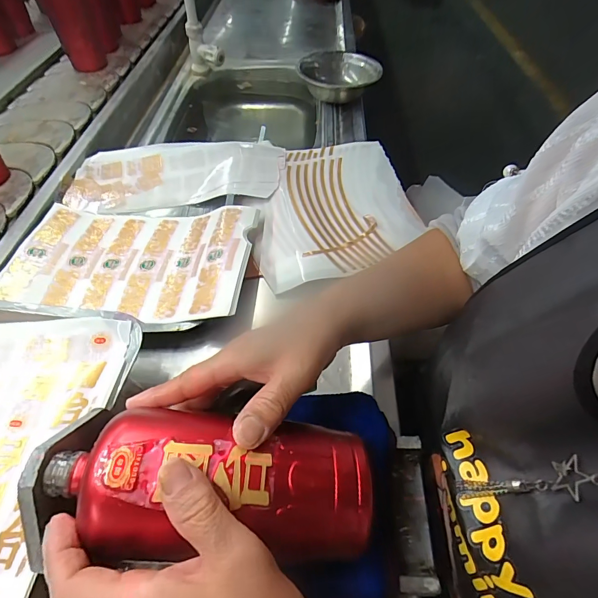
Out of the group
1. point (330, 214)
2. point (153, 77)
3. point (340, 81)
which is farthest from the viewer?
point (153, 77)

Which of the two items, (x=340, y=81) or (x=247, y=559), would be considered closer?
(x=247, y=559)

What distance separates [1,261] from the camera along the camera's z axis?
46.2 cm

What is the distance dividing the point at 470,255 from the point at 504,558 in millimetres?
223

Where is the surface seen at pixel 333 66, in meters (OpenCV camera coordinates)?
(0.072, -0.478, 0.751)

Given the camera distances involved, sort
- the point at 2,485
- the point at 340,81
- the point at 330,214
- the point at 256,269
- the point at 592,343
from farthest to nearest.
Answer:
the point at 340,81
the point at 330,214
the point at 256,269
the point at 2,485
the point at 592,343

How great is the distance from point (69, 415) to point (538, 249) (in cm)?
38.2

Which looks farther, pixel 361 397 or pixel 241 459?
pixel 361 397

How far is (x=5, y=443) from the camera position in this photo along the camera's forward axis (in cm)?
30.2

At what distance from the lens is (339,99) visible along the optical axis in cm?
71.5

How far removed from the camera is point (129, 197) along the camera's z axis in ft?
1.88

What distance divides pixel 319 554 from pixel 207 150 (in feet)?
1.89

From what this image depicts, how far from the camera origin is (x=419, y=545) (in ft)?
0.90

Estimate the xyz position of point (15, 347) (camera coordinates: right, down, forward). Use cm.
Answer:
(-27.7, 4.7, 35.6)

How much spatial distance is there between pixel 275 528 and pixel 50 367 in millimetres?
268

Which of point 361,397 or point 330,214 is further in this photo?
point 330,214

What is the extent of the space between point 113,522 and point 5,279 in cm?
38.4

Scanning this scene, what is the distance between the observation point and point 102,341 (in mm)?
347

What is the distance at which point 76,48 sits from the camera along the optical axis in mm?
853

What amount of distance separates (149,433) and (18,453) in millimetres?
162

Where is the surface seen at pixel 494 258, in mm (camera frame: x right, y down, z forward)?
(159, -33, 296)

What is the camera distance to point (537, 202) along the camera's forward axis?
25.7 cm

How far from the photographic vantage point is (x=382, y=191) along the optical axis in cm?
53.1
